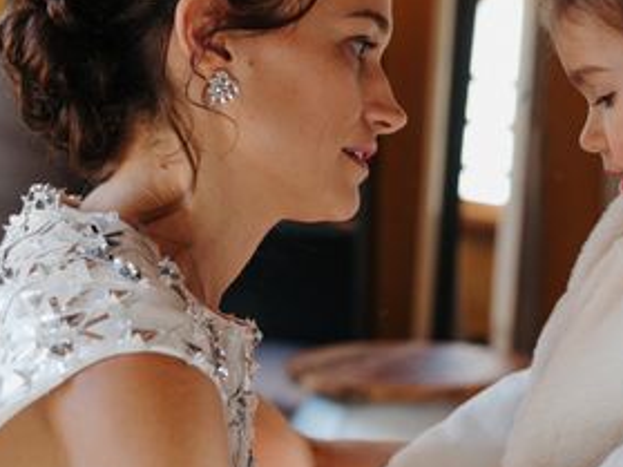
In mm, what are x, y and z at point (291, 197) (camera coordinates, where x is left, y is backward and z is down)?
(18, -1361, -32)

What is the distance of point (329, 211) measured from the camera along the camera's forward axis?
1.39 metres

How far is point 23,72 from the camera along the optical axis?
1.41m

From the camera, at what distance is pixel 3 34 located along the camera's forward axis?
56.5 inches

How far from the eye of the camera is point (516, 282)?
4607 millimetres

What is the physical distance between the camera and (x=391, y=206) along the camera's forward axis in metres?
5.49

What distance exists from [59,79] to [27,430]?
1.19ft

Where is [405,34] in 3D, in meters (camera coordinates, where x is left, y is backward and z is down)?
(-0.34, -5.44, -0.72)

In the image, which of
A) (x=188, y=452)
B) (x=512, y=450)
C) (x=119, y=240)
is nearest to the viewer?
(x=188, y=452)

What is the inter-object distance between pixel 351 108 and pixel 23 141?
134 inches

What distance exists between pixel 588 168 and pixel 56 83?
3786 millimetres

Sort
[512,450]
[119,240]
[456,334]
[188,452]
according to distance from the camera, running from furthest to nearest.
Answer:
[456,334] > [512,450] > [119,240] > [188,452]

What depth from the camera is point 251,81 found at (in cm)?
131

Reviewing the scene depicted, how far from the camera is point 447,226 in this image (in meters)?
4.99

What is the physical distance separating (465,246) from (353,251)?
374mm

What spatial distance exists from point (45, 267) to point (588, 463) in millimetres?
538

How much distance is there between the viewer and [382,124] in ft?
4.53

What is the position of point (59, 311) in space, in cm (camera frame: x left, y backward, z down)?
(19, -111, 6)

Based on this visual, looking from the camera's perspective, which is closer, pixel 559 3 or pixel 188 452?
pixel 188 452

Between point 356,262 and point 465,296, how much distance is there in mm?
385

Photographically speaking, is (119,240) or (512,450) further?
(512,450)

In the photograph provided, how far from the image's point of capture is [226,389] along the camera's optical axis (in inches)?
48.4
